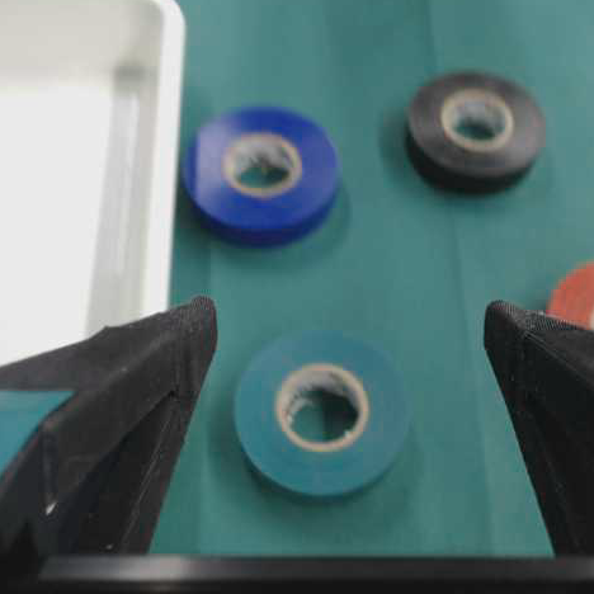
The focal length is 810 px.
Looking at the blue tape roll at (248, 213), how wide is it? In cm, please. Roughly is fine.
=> 7 cm
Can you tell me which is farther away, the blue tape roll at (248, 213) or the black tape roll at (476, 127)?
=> the black tape roll
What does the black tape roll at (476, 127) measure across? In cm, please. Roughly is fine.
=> 7 cm
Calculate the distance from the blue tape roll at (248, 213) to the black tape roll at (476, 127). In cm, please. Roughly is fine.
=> 14 cm
